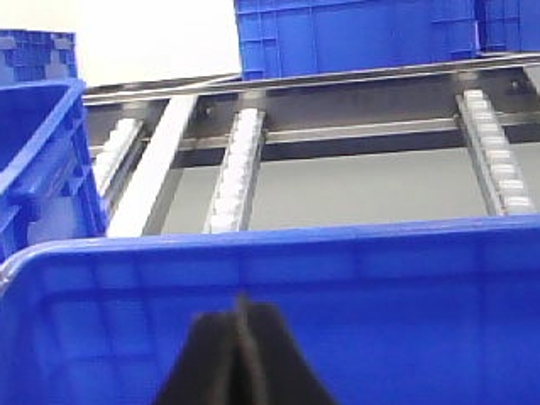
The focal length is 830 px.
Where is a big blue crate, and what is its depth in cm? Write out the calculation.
Pixel: (400, 22)
Edges: (241, 40), (473, 14)
Apparent size = sqrt((473 - 241)^2 + (40 - 14)^2) = 233 px
Physical size ≈ 42.0 cm
Depth = focal length * physical size / apparent size = 830 * 42.0 / 233 = 149.6 cm
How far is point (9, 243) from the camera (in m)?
0.630
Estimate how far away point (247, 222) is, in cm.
92.0
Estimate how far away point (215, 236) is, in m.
0.508
